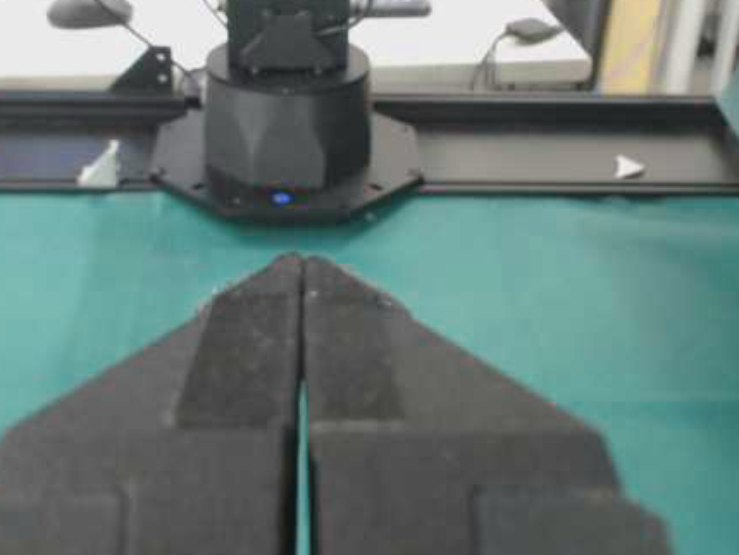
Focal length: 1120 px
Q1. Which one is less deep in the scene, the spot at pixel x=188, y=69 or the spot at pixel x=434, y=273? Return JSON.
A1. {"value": "spot at pixel x=434, y=273"}

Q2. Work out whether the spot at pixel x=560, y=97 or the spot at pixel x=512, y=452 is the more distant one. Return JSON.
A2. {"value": "spot at pixel x=560, y=97"}

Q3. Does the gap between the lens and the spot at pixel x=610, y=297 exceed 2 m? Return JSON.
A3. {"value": false}

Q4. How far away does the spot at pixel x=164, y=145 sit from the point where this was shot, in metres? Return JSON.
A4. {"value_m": 0.864}

